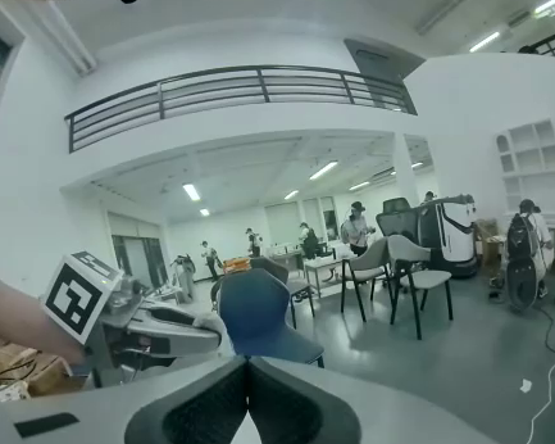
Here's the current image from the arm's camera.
Please tell me the depth of pixel (294,171) as seen from the camera. (Unit: m) -> 5.28
Looking at this photo, what's the depth of pixel (235,145)? (Unit: m) -> 3.27
How far apart are pixel (148,217) and pixel (328,358) in real space, point to point? (Unit: m) -> 5.33
Depth reading at pixel (396,263)? (Unit: m) -> 1.56
How far from the camera would you say pixel (328,358) is? (Unit: m) -> 1.39
